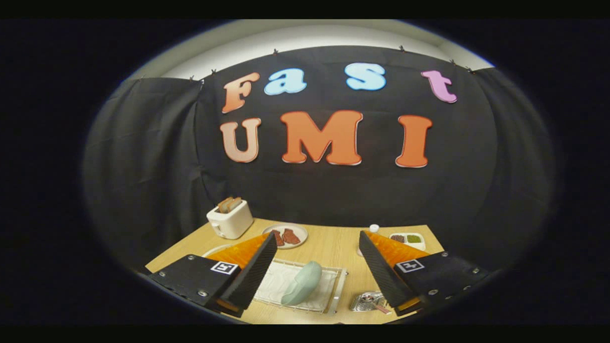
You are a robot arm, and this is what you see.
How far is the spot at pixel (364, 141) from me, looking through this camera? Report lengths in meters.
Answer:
Around 0.636 meters.
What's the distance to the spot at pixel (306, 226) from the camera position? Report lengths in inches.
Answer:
Around 29.7 inches.
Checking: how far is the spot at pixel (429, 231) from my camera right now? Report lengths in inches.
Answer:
Around 21.7 inches.
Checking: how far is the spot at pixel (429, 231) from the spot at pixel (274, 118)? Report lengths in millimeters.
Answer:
Around 960 millimeters.
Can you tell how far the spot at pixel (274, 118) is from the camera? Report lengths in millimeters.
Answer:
Around 731 millimeters.
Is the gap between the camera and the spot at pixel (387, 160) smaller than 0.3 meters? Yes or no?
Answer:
No.
